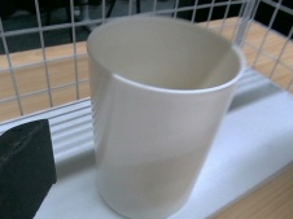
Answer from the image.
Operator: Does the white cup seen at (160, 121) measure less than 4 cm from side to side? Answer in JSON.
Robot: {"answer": false}
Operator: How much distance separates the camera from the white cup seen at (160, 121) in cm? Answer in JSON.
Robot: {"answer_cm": 11.1}
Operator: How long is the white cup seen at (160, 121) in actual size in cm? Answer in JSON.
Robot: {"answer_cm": 11.1}
